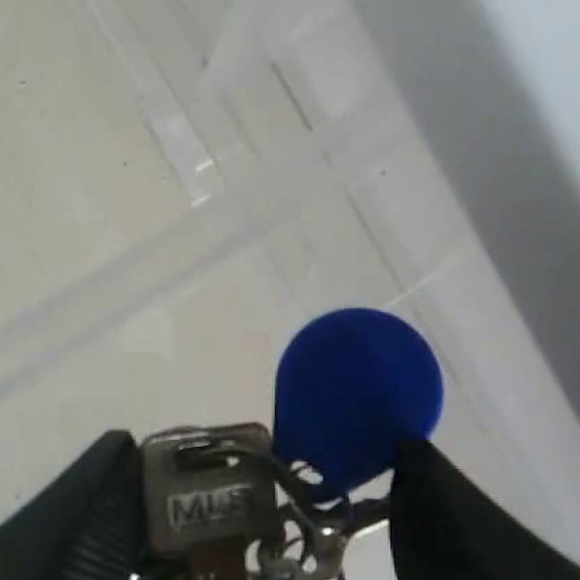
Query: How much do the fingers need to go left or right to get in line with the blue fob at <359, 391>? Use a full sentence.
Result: The side-to-side move that centers the gripper on the blue fob at <359, 391> is 0.015 m to the right.
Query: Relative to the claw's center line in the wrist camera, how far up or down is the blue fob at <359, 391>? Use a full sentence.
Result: The up/down move of the end effector in its own frame that lines it up with the blue fob at <359, 391> is 0.015 m up.
